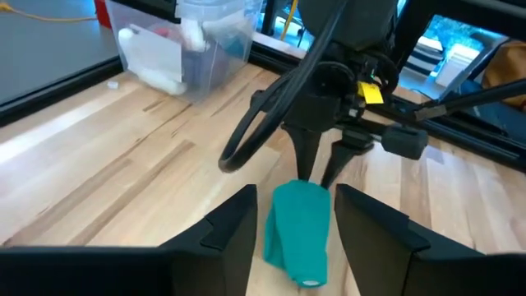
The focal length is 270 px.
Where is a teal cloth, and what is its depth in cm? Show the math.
Position in the image: (297, 227)
Edge pixels: (265, 232), (327, 235)
Apparent span = sqrt((327 - 265)^2 + (235 - 232)^2) = 62 px
Actual span ≈ 7.1 cm
Depth = focal length * actual span / apparent span = 270 * 7.1 / 62 = 30.9 cm
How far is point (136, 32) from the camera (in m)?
0.40
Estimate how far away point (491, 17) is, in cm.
66.3
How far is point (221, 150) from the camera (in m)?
0.41
